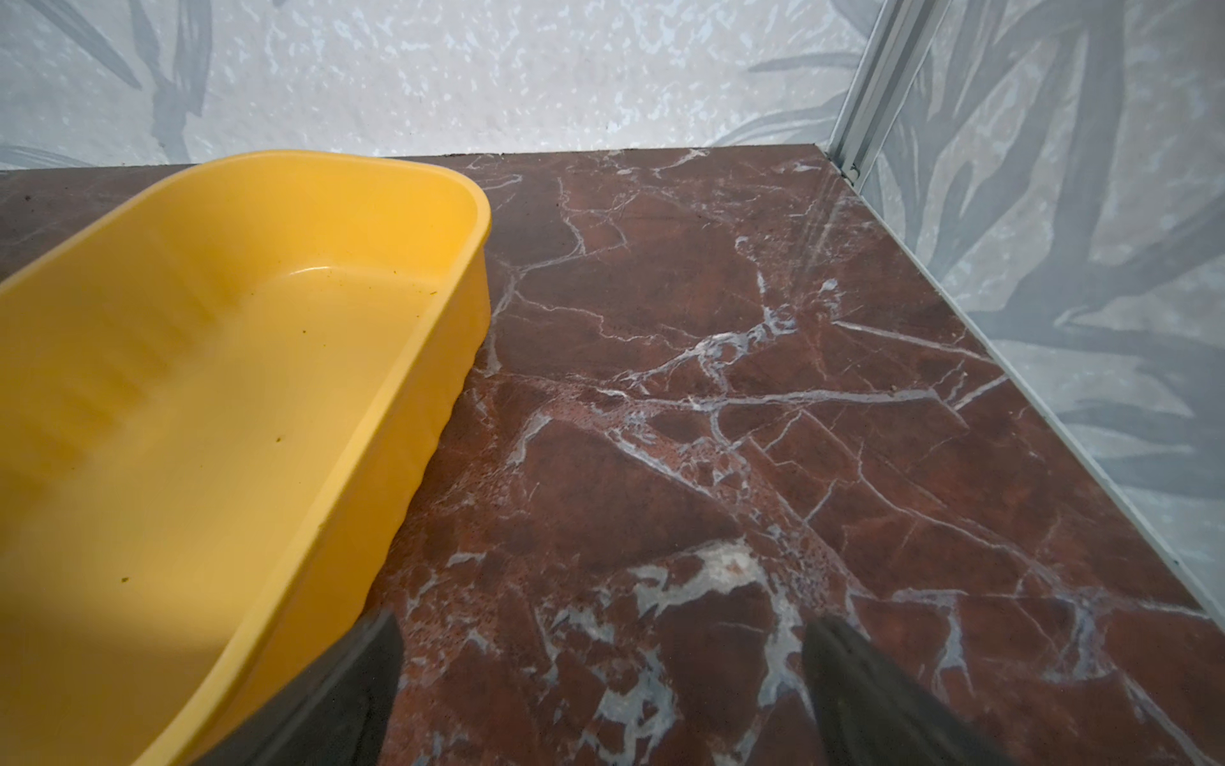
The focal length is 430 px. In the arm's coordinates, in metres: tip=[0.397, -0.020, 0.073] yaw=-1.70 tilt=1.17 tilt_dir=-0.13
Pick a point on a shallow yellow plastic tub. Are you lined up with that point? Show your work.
Shallow yellow plastic tub: pixel (240, 341)
Where the gripper would land if it went straight down: (601, 682)
Offset right in the picture: about -0.188 m
Offset up in the picture: about 0.137 m
Picture right, in the arm's axes = (cos(yaw), sin(yaw)) = (cos(-1.70), sin(-1.70)) = (-0.129, -0.992)
Picture up, in the arm's axes = (-sin(yaw), cos(yaw)) = (0.992, -0.129)
Move = offset right * picture right + offset up * picture up = -0.188 * (-0.129, -0.992) + 0.137 * (0.992, -0.129) = (0.160, 0.169) m
New position = tip + move = (0.397, -0.020) + (0.160, 0.169) = (0.557, 0.149) m
Distance to move = sqrt(0.160^2 + 0.169^2) = 0.233 m
Lined up (within 0.02 m)? 0.233 >= 0.02, so no
